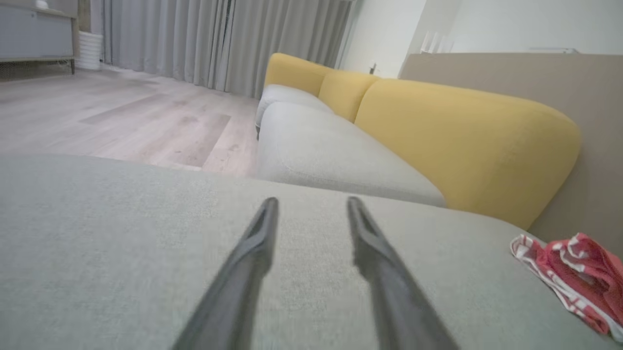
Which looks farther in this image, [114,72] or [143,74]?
[143,74]

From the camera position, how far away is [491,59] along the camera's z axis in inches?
41.94

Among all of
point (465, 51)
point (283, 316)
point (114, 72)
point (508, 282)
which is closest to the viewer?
point (283, 316)

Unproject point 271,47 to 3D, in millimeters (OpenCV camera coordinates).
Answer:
(-531, -1839, 3147)

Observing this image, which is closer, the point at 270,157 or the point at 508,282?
the point at 508,282

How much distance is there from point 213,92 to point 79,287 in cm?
322.8

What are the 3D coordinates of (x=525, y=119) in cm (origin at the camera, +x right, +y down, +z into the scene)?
(58.8, -18.2, 63.5)

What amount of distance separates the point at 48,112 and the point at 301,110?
1379mm

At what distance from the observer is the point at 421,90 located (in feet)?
3.523

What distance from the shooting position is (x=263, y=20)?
2.995m

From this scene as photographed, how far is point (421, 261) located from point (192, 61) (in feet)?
11.898

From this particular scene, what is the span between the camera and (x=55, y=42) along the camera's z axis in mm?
1732

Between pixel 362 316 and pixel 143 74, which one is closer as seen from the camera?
pixel 362 316

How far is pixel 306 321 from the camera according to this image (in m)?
0.190

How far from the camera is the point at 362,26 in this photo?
259.8 centimetres

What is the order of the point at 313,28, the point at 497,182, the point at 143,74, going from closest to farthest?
the point at 497,182 → the point at 143,74 → the point at 313,28

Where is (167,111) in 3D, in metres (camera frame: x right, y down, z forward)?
(-1.099, -0.574, 1.806)

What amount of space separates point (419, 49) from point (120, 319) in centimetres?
210.9

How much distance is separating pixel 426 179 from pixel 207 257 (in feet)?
2.512

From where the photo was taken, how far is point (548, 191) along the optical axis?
0.711 meters

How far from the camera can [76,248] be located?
192 millimetres

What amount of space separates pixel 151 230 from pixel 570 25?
1.675m

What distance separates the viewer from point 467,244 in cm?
37.8
